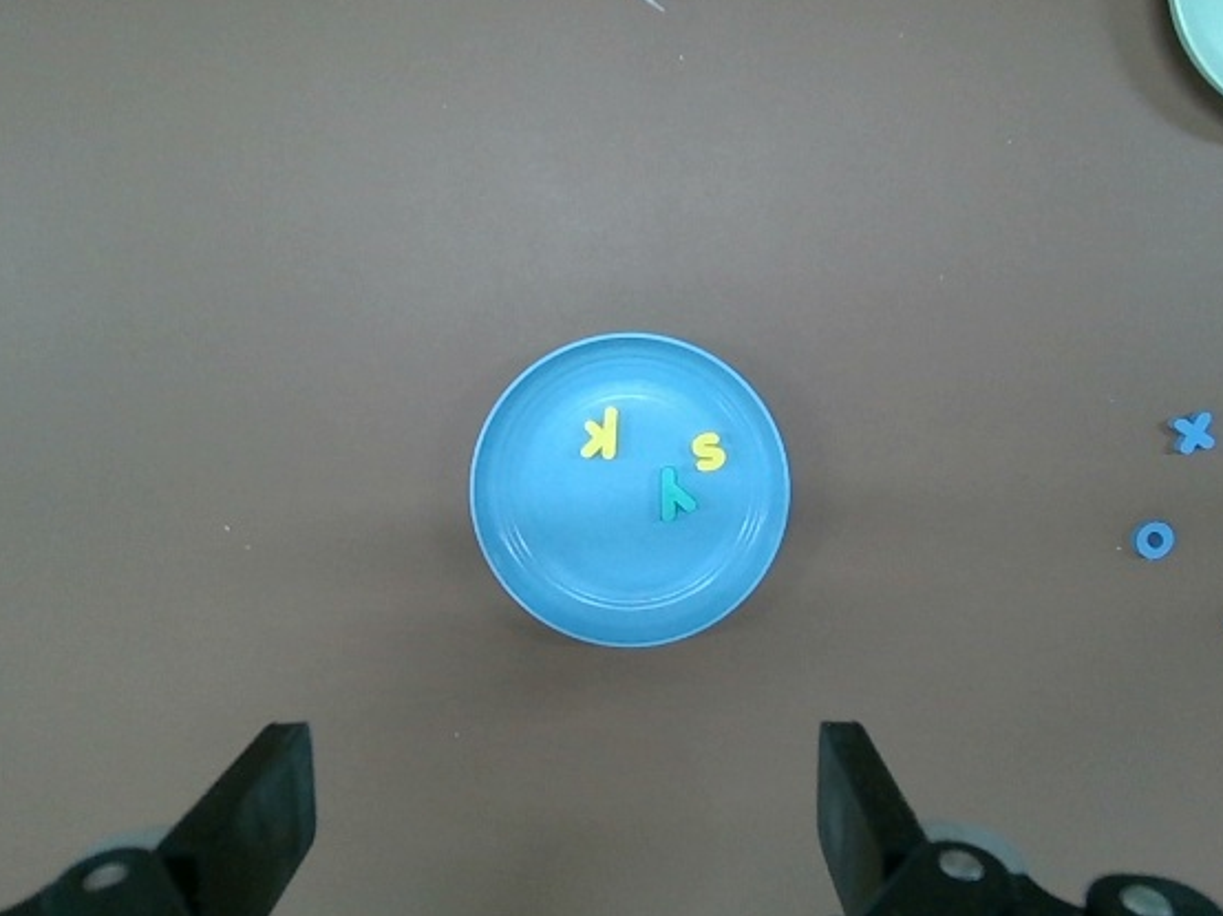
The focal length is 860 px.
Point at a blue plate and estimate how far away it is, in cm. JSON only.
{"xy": [628, 480], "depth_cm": 54.7}
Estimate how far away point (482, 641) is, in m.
0.56
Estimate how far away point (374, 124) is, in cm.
52.9
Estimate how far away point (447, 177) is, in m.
0.53
